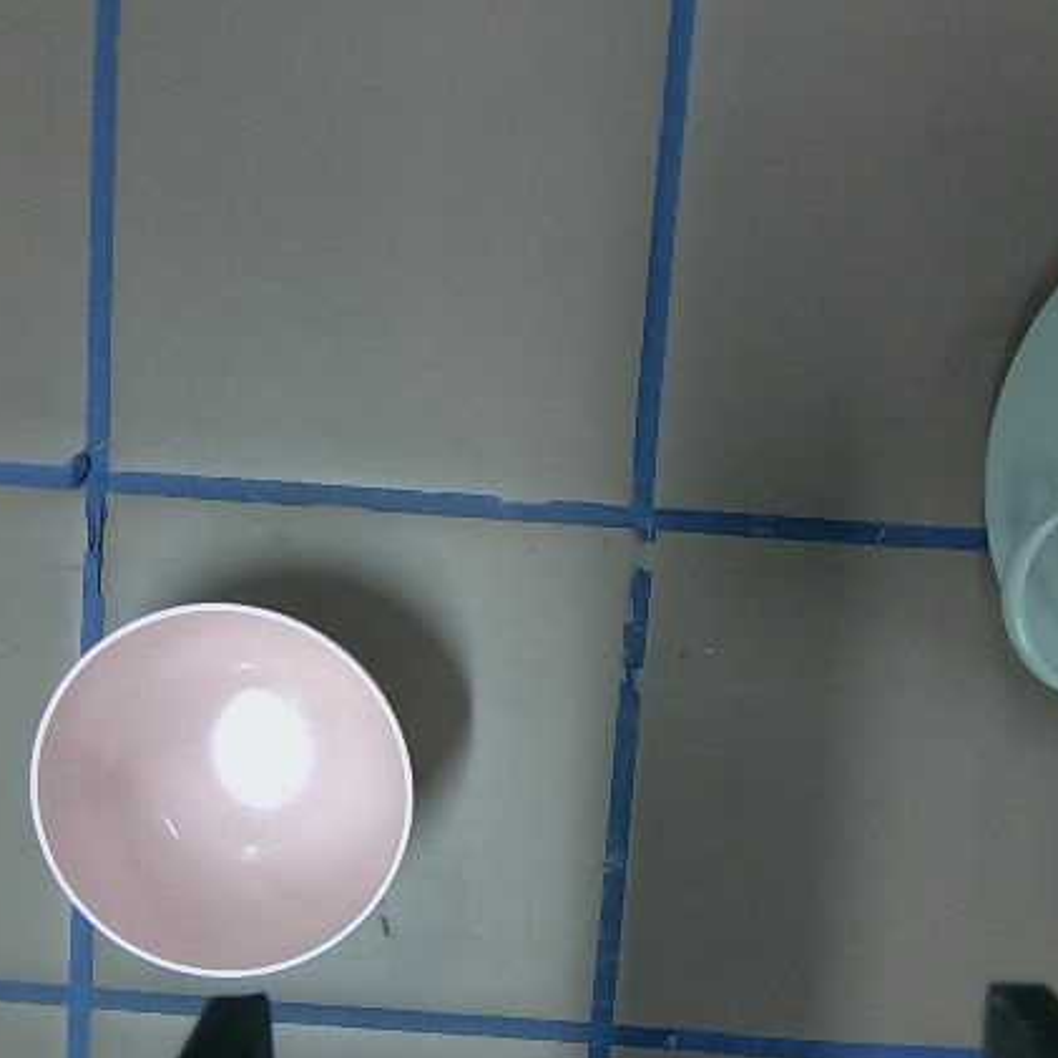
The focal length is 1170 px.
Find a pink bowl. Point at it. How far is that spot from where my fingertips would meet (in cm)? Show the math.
Where the fingertips would meet: pixel (620, 1020), depth ≈ 16.0 cm
Pink bowl: pixel (217, 755), depth ≈ 51.4 cm
Forward = object depth - fingertip depth = 51.4 - 16.0 = 35.4 cm
Right of the fingertips ≈ -15.0 cm
Down from the fingertips ≈ 1.0 cm
Straight-line distance = √(forward² + right² + down²) = √(35.4² + (-15.0)² + 1.0²) = 38.5 cm
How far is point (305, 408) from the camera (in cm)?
50.4
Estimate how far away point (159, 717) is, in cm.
50.4
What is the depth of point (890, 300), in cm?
49.5
